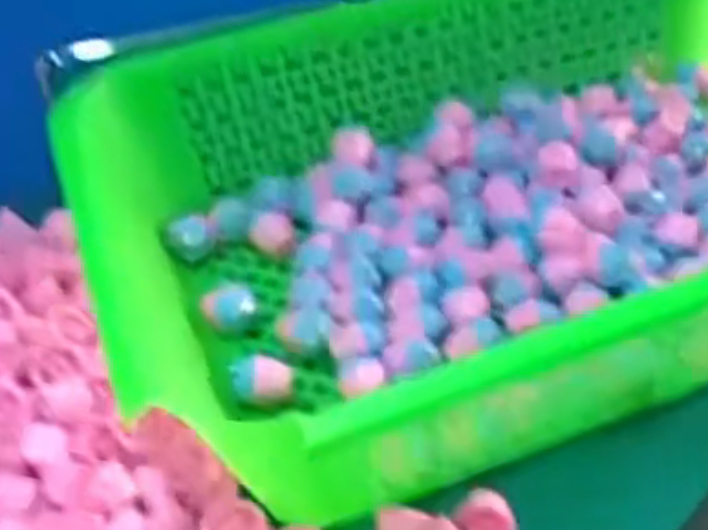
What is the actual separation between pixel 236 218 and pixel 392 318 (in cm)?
10.5

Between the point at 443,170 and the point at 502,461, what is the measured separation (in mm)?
177

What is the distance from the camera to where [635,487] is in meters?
0.410

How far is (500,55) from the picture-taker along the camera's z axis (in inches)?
22.74

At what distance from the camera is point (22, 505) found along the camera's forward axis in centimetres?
41.7

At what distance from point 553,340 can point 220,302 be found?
7.40 inches

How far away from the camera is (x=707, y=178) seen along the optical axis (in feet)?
1.705

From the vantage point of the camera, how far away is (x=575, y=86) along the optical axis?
59.3 cm

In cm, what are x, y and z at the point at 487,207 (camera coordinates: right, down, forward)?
(6.4, -2.7, 52.3)

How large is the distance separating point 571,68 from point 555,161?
0.295 ft

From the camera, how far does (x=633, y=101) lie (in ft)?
1.895

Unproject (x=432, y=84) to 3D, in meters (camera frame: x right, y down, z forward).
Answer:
(0.042, -0.091, 0.580)

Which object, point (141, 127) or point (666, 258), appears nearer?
point (666, 258)

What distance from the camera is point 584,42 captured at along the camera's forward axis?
59.1cm

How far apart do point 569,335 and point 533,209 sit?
155mm

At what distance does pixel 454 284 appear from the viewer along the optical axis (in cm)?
49.1

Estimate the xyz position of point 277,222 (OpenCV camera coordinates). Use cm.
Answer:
(-3.2, -1.9, 53.0)

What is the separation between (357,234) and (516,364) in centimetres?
17.2

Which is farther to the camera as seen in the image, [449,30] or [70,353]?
[449,30]

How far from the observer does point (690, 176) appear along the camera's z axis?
0.520 metres
